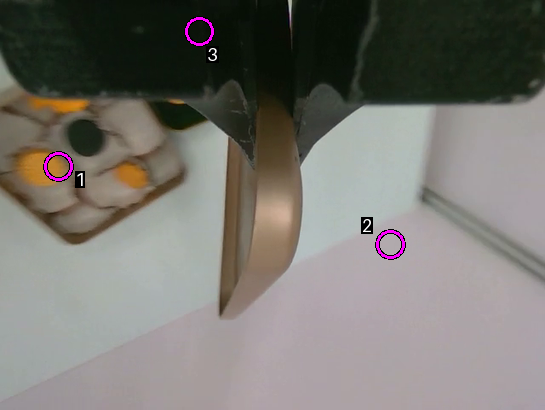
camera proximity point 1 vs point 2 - Point 1
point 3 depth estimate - 1.4 inches
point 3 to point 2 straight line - 29.9 inches
